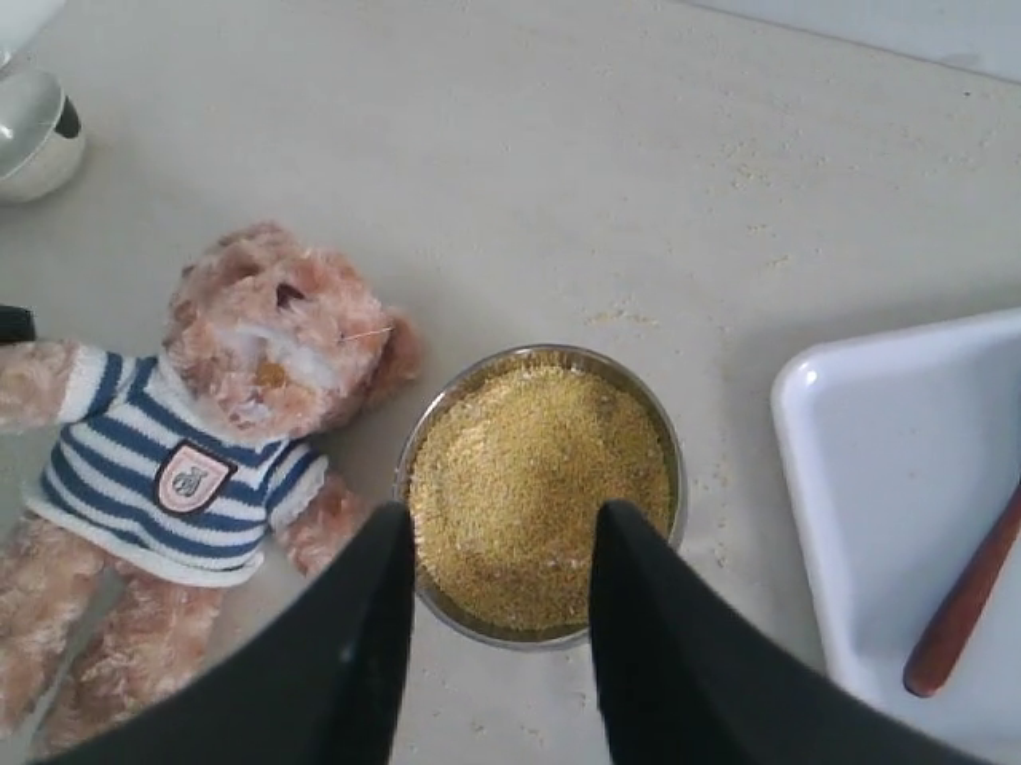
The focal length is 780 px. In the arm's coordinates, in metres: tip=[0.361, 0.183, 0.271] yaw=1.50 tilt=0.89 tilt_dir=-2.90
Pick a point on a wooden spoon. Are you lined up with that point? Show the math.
Wooden spoon: at (930, 665)
Where the gripper would land, going straight down: (712, 692)
Gap right in the picture ≈ 0.089 m
Gap up in the picture ≈ 0.008 m
Picture right, in the arm's axes = (cos(yaw), sin(yaw)) = (cos(1.50), sin(1.50)) = (0.071, 0.997)
Picture up, in the arm's axes = (-sin(yaw), cos(yaw)) = (-0.997, 0.071)
Move = gap right × picture right + gap up × picture up = 0.089 × (0.071, 0.997) + 0.008 × (-0.997, 0.071) = (-0.002, 0.089) m
Goal = tip + move = (0.361, 0.183) + (-0.002, 0.089) = (0.359, 0.272) m
Length of the move = √((-0.002)² + 0.089²) = 0.089 m
Lined up (within 0.02 m)? 0.089 ≥ 0.02, so no
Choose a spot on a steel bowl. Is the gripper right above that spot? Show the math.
Steel bowl: at (568, 357)
Where the gripper would land, going straight down: (712, 692)
Gap right in the picture ≈ -0.045 m
Gap up in the picture ≈ 0.146 m
Picture right, in the arm's axes = (cos(yaw), sin(yaw)) = (cos(1.50), sin(1.50)) = (0.071, 0.997)
Picture up, in the arm's axes = (-sin(yaw), cos(yaw)) = (-0.997, 0.071)
Move = gap right × picture right + gap up × picture up = -0.045 × (0.071, 0.997) + 0.146 × (-0.997, 0.071) = (-0.149, -0.034) m
Goal = tip + move = (0.361, 0.183) + (-0.149, -0.034) = (0.212, 0.149) m
Length of the move = √((-0.149)² + (-0.034)²) = 0.153 m
Lined up (within 0.02 m)? 0.153 ≥ 0.02, so no
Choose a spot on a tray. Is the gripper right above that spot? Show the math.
Tray: at (898, 423)
Where the gripper would land, going straight down: (712, 692)
Gap right in the picture ≈ 0.099 m
Gap up in the picture ≈ 0.116 m
Picture right, in the arm's axes = (cos(yaw), sin(yaw)) = (cos(1.50), sin(1.50)) = (0.071, 0.997)
Picture up, in the arm's axes = (-sin(yaw), cos(yaw)) = (-0.997, 0.071)
Move = gap right × picture right + gap up × picture up = 0.099 × (0.071, 0.997) + 0.116 × (-0.997, 0.071) = (-0.109, 0.107) m
Goal = tip + move = (0.361, 0.183) + (-0.109, 0.107) = (0.252, 0.290) m
Length of the move = √((-0.109)² + 0.107²) = 0.153 m
Lined up (within 0.02 m)? 0.153 ≥ 0.02, so no
